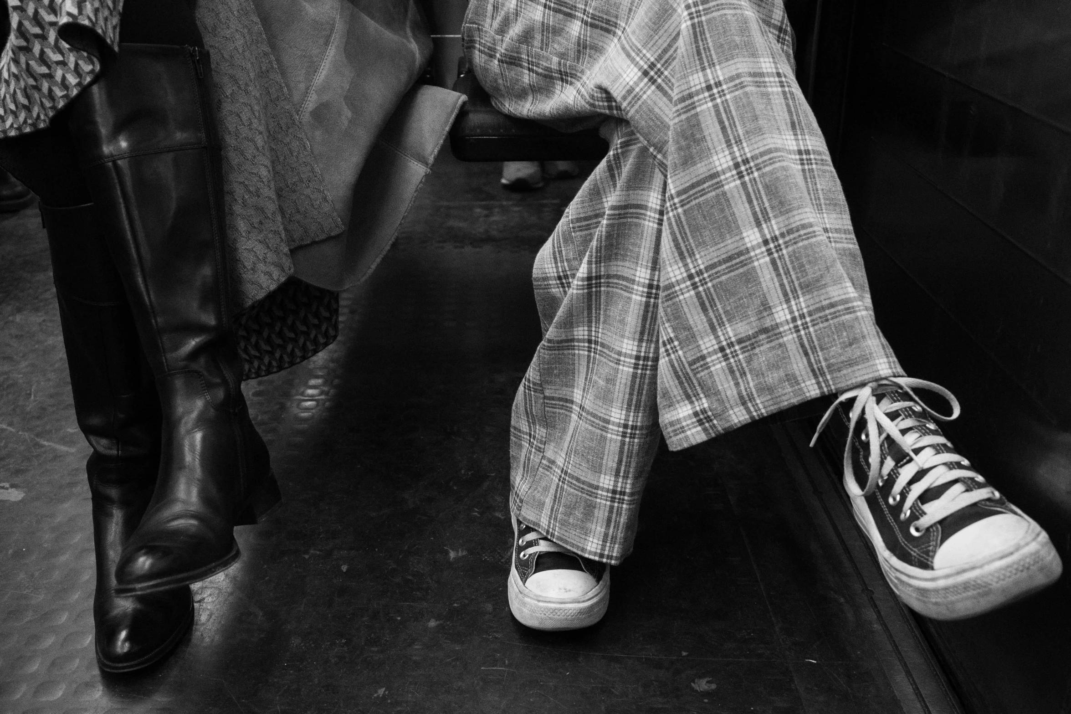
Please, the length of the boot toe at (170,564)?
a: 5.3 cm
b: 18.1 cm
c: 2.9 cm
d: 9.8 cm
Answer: d
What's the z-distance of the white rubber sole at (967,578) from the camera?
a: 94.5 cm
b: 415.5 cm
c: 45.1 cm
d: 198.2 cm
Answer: a
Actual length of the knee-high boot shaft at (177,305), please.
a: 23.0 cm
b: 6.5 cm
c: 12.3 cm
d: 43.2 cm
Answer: d
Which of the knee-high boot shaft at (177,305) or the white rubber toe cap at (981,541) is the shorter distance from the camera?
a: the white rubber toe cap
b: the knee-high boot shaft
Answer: a
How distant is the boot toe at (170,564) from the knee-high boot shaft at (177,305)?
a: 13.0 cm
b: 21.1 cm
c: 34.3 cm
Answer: b
